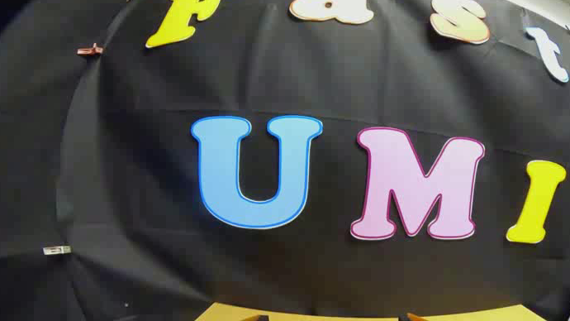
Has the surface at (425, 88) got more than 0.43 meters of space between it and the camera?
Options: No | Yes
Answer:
Yes
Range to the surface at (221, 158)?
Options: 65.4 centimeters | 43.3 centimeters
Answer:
65.4 centimeters
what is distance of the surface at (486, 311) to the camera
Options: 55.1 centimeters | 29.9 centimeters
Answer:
55.1 centimeters
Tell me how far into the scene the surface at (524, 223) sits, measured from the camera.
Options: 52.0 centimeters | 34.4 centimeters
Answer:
52.0 centimeters
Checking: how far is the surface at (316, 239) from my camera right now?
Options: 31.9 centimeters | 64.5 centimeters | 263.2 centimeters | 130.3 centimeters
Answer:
64.5 centimeters
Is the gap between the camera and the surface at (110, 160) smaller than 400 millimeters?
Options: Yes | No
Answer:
No
